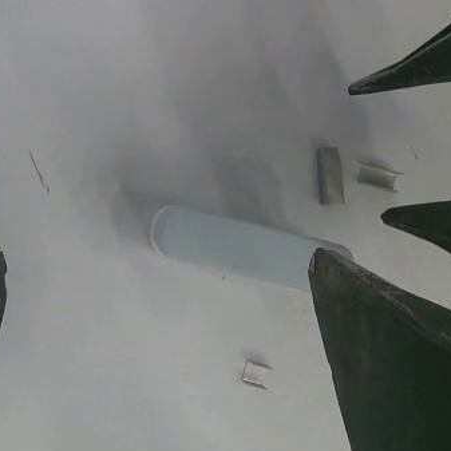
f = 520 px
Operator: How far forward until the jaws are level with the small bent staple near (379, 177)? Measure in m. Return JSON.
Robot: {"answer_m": 0.139}
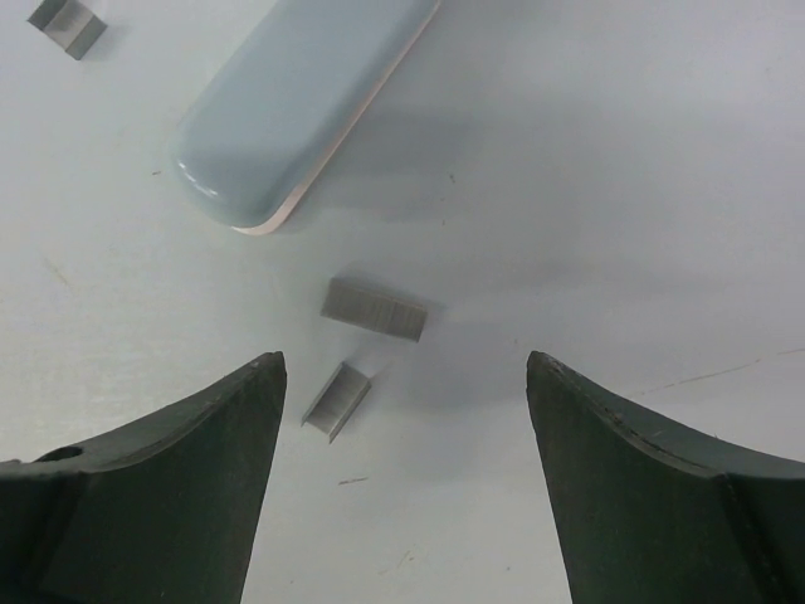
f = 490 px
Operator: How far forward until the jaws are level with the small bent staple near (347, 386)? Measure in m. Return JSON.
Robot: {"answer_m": 0.008}
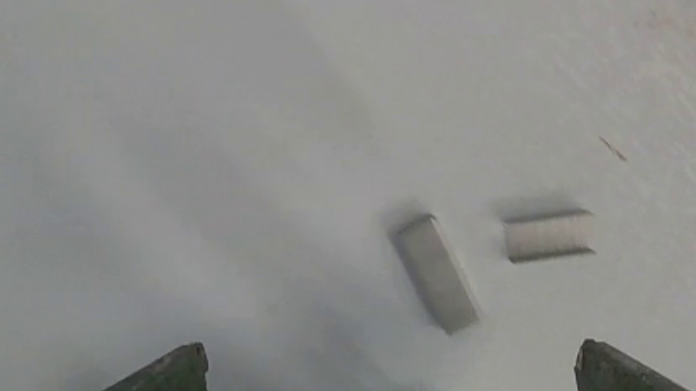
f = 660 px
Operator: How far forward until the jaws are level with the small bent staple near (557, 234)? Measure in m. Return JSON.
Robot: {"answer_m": 0.058}
